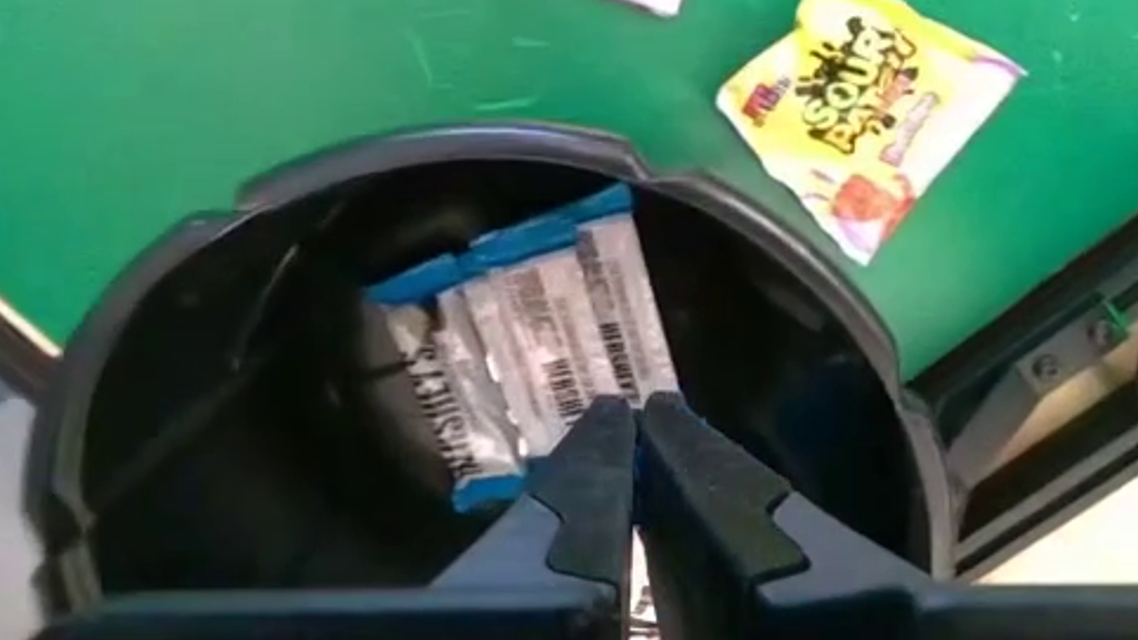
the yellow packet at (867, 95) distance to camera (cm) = 23.4
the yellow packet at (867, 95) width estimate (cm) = 6.6
